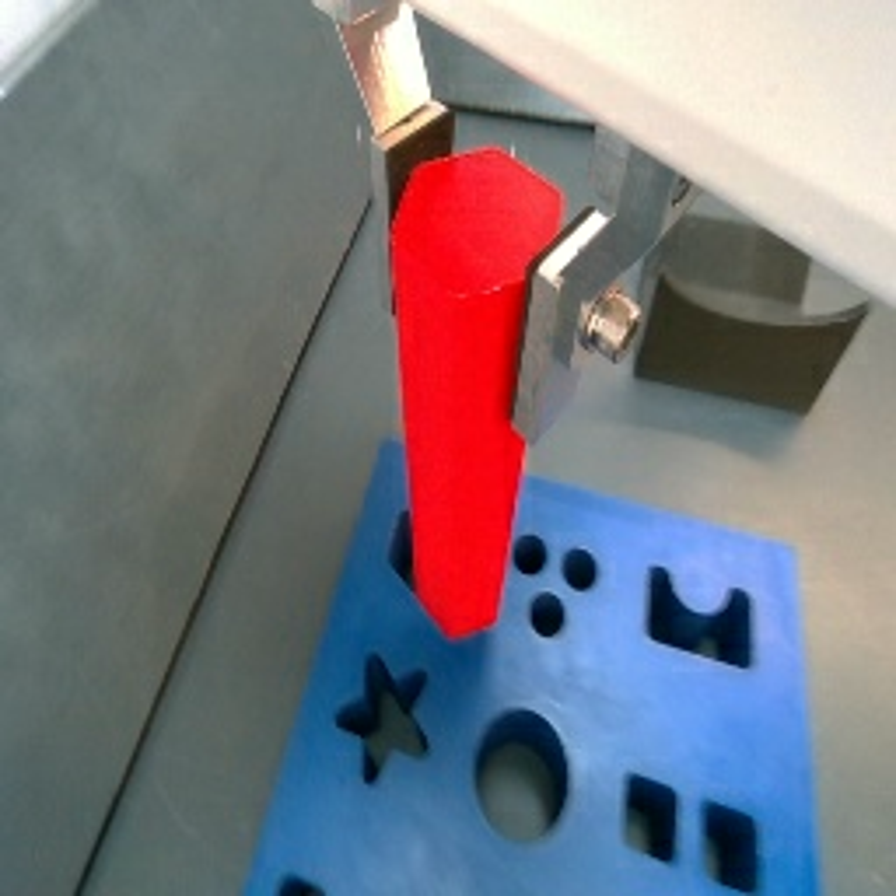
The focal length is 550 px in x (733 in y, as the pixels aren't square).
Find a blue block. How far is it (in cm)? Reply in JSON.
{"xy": [649, 659], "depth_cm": 26.1}
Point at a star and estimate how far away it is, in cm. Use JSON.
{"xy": [383, 719], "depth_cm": 30.2}
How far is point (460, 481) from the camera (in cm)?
16.6
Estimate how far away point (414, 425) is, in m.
0.162
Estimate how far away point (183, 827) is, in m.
0.286
